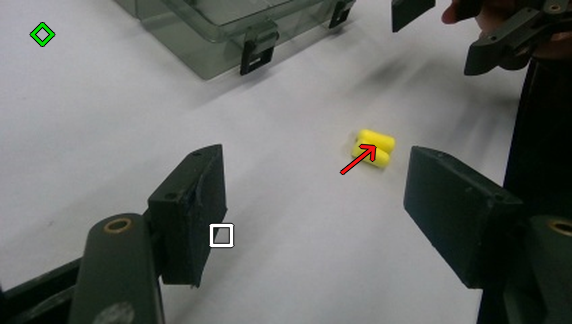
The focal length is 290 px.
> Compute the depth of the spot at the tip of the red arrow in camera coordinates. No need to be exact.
19 cm.
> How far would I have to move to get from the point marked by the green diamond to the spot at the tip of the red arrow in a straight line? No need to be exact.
20 cm.
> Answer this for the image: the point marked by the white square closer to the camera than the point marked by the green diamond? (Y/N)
Y.
